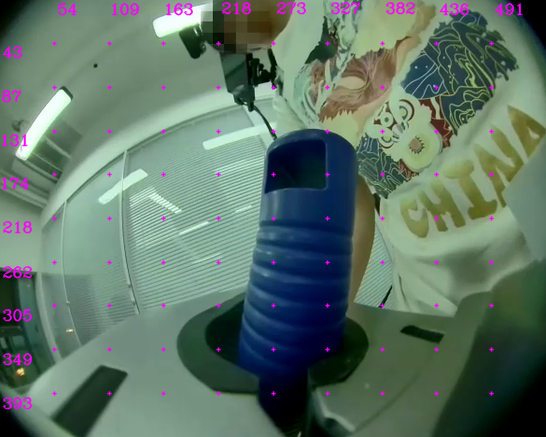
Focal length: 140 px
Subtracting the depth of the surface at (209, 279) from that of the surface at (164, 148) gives 209 mm.
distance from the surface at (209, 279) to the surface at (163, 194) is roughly 696 mm
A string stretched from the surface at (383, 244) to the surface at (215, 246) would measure 1181 mm.
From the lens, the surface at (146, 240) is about 773 mm away.
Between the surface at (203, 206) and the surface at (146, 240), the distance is 487 mm.
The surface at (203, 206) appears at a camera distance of 868 mm.
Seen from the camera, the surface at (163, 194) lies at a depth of 866 mm.
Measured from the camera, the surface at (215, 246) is 812 mm away.
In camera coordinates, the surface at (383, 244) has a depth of 903 mm.
